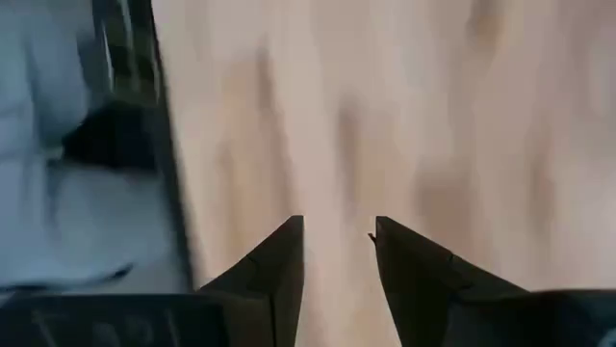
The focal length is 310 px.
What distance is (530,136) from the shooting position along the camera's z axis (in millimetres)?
207

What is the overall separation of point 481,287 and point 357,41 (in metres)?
0.209

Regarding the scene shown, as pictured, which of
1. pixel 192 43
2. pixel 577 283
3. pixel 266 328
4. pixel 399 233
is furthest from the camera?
pixel 192 43

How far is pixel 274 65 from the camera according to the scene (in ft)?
0.804

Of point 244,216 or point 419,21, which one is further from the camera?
point 244,216

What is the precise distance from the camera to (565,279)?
20.5cm

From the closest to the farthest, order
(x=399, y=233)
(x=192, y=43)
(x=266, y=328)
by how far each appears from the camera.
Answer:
(x=266, y=328) < (x=399, y=233) < (x=192, y=43)

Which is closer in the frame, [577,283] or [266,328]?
[266,328]

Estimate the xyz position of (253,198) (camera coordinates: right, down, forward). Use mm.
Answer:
(-49, 20, 252)

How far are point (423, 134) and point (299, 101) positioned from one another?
0.096 metres

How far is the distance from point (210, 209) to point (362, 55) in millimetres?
172

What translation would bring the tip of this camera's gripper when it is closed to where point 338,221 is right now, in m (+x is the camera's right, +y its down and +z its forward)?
(0.008, 0.018, 0.128)

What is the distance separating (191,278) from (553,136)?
294mm

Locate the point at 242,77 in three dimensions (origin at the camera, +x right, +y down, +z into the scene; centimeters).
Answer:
(-5.8, -7.7, 25.1)

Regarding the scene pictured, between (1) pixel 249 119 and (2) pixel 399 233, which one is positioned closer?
(2) pixel 399 233

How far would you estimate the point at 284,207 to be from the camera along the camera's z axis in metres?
0.246

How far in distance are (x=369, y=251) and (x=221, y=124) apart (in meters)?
0.154

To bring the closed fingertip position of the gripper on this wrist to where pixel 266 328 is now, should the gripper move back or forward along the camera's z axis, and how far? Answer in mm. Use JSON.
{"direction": "back", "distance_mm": 55}

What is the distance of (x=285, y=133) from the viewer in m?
0.245

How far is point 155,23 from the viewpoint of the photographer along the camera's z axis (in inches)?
10.51

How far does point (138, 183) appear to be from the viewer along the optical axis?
27.4cm

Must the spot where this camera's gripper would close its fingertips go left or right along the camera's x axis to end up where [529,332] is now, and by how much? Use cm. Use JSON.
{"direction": "right", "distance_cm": 1.7}

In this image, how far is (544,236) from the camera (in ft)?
0.678

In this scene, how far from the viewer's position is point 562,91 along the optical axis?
20.3cm

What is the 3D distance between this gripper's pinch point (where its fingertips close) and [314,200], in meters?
0.132

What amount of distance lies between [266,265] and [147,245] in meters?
0.251

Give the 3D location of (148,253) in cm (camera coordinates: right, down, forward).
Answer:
(-14.7, 7.2, 27.5)
